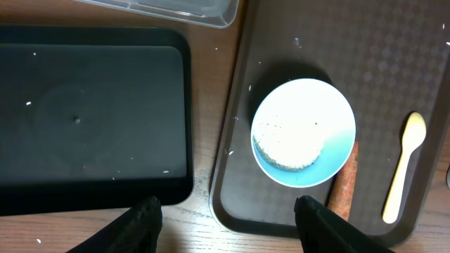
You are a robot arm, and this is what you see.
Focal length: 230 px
Prompt: If you had to point to where the bowl at <304, 126> is, would you point right or left of centre?
Response: right

Prompt: Is the right half of the image free of the bowl at <304, 126>?
Response: no

Prompt: After a horizontal flip (left swapped with right), which half of the image would the black tray at <105, 76> be in, right or left?
Response: right

